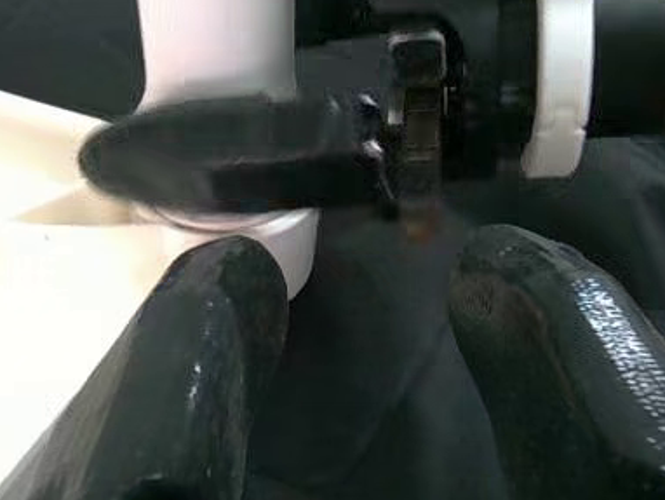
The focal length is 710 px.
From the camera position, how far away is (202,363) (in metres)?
0.065

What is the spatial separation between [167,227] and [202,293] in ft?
0.338

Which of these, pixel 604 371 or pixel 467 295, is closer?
pixel 604 371

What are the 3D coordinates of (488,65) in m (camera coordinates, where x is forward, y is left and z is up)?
(0.140, -0.031, 0.037)

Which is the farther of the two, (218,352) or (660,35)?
(660,35)

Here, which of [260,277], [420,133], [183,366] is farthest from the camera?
[420,133]

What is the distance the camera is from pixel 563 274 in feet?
0.250

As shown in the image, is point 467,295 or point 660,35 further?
point 660,35

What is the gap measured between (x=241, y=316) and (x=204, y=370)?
0.014 meters

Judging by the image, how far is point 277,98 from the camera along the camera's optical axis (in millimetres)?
152

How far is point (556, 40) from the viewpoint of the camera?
133 mm

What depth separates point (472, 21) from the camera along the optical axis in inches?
5.39

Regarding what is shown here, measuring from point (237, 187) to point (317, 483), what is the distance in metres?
0.093

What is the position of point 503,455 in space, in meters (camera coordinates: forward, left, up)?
(0.082, -0.020, -0.023)

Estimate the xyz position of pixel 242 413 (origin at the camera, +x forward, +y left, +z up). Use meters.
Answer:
(0.072, 0.009, -0.017)

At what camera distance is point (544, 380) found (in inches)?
2.79

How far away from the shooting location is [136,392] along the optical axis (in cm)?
6.1

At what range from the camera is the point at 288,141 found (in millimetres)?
141

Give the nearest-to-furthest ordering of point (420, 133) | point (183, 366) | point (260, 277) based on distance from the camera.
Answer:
point (183, 366) → point (260, 277) → point (420, 133)

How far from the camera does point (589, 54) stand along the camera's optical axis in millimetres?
135

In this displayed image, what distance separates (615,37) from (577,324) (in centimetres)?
9.8

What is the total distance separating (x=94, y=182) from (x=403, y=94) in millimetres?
76

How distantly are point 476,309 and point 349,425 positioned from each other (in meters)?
0.124
